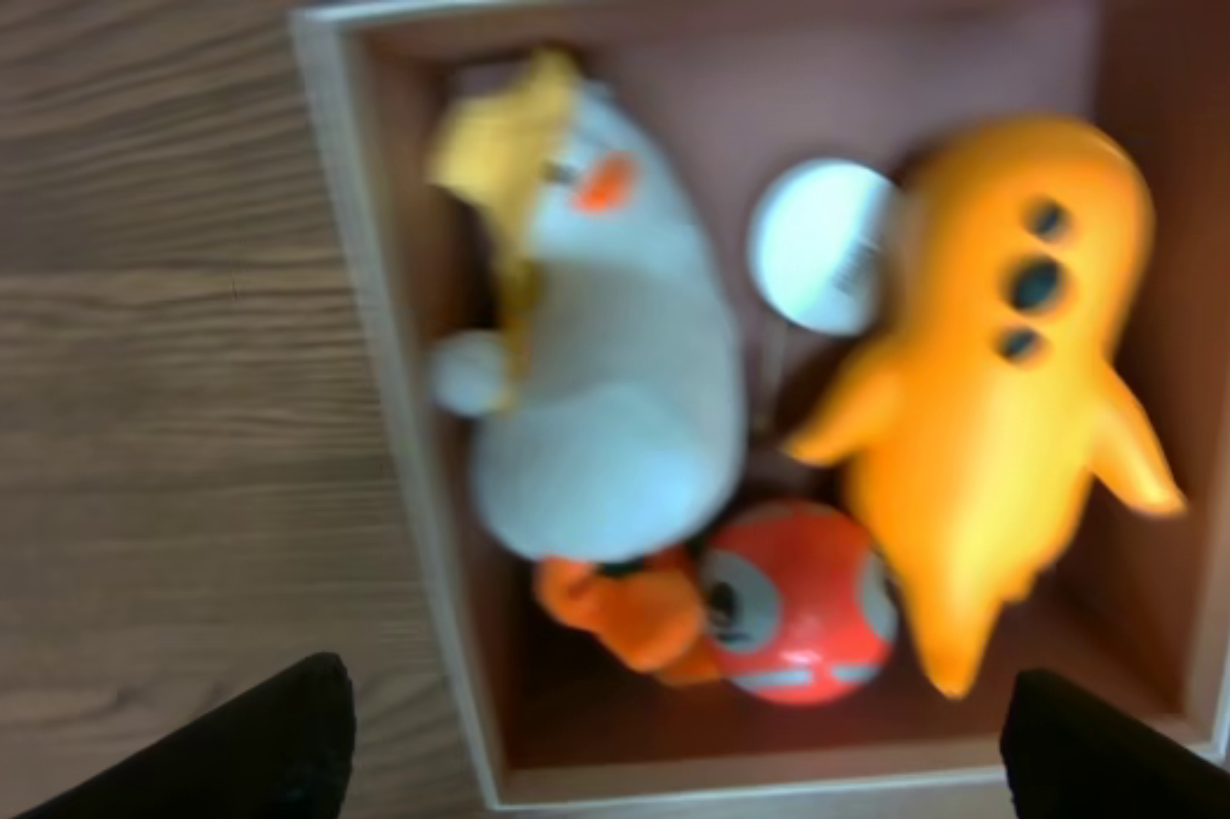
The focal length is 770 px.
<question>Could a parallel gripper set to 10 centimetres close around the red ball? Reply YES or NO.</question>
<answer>YES</answer>
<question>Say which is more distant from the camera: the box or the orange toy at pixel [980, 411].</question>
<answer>box</answer>
